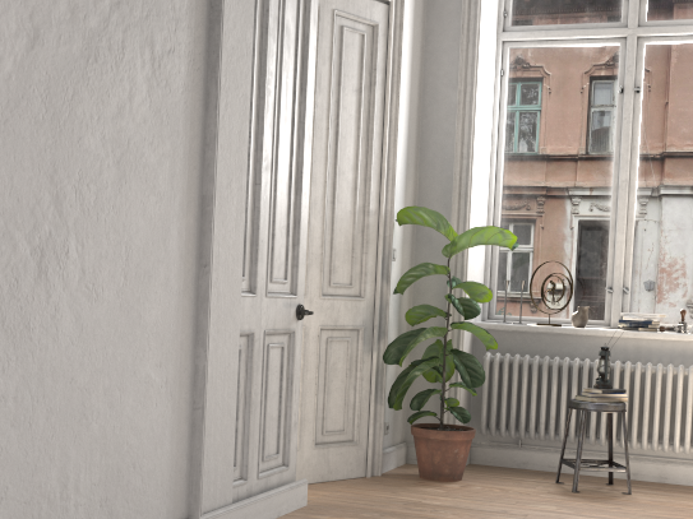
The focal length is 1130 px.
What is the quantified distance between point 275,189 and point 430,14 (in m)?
2.57

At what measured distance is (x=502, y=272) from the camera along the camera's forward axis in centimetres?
771

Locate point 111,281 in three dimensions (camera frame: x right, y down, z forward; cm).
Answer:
(-83, 8, 397)

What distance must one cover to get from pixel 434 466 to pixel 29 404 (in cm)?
356

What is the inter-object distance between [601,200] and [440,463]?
213cm

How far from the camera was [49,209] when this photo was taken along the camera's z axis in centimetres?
362

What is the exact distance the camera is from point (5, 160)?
11.2ft

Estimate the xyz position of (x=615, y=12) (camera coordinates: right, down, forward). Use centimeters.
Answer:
(176, -161, 754)

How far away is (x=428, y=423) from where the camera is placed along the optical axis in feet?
22.9

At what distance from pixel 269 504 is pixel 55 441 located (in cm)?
179

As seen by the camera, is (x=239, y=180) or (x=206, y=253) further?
(x=239, y=180)

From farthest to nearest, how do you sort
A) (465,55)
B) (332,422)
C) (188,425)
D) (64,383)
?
(465,55) → (332,422) → (188,425) → (64,383)

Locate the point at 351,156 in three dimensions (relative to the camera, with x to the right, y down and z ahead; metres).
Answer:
(0.03, -0.59, 6.59)

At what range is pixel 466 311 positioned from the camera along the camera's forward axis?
21.7ft

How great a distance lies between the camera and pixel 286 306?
550 centimetres

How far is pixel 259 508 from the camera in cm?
516

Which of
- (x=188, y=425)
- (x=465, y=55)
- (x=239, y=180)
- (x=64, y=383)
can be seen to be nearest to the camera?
(x=64, y=383)

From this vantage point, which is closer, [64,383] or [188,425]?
[64,383]

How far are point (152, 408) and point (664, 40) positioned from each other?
4634 millimetres

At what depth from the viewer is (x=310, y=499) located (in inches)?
232

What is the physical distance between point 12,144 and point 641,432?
4.89 m

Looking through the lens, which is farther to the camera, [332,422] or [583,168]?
[583,168]

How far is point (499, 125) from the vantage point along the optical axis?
7.75m
